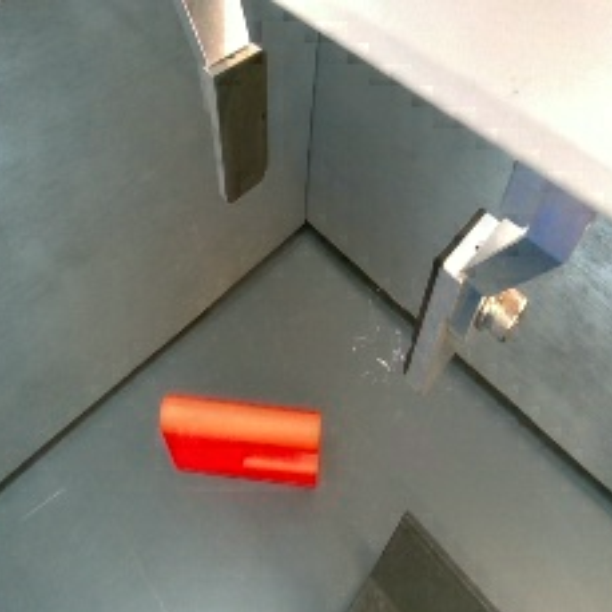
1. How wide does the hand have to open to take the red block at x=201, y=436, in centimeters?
5.1
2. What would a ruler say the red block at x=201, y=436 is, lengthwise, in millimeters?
100
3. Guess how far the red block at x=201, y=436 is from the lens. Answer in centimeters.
26.2
